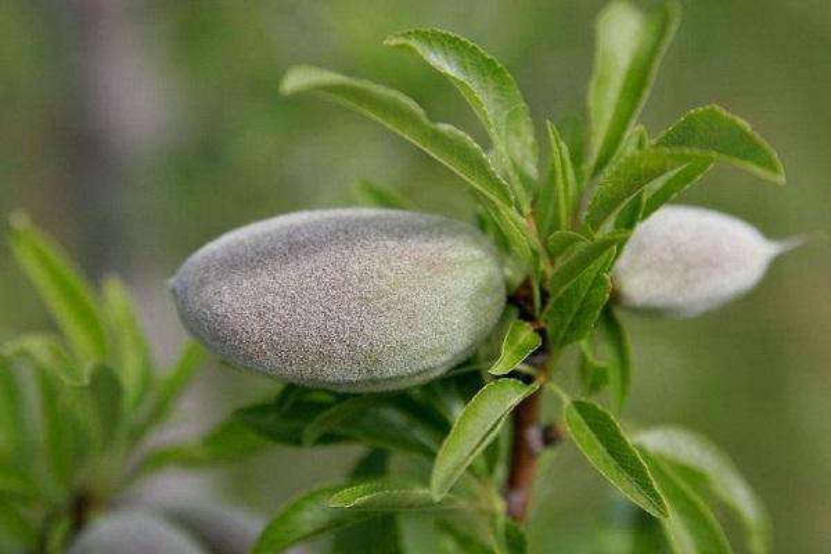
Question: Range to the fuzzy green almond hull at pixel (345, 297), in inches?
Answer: Around 7 in

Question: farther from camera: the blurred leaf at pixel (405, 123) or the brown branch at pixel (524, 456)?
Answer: The brown branch

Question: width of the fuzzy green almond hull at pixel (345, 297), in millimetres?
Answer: Around 19 mm

